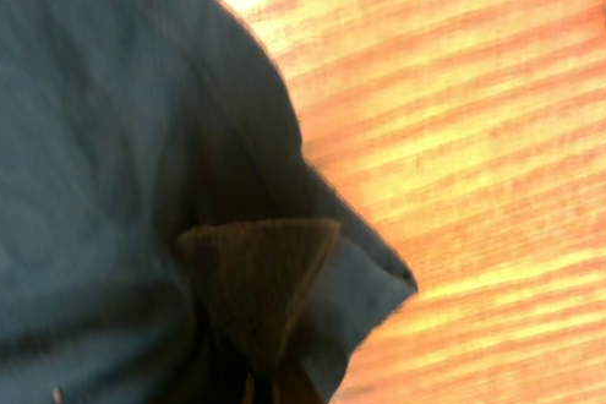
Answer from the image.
Question: Along the approach axis only, how far from the fingertips to the navy garment at (87, 132)?
Answer: Around 6.4 centimeters forward.

Question: Does the navy garment at (87, 132) appear on the left or right relative to the tool tip?
Answer: Left, that's it.

Question: Looking at the wrist camera feed, what's the up/down separation between the navy garment at (87, 132) and the gripper's pointing line?
Answer: About 4.1 centimeters up.

